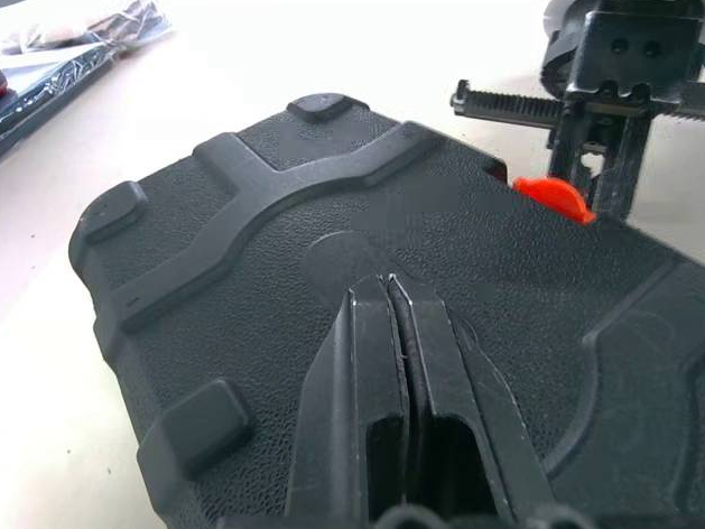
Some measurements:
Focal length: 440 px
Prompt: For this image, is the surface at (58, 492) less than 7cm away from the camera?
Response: No.

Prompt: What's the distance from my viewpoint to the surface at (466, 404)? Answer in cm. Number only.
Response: 6.0

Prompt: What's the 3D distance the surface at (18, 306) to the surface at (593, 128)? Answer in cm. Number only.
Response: 27.2

